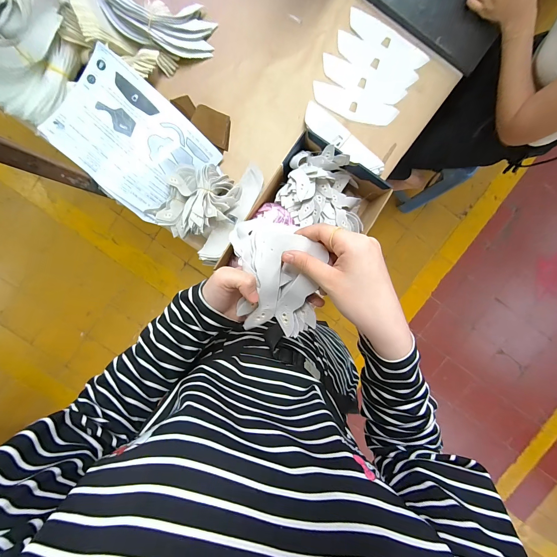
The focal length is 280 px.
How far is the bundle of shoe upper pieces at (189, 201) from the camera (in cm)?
57.9
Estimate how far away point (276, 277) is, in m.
0.30
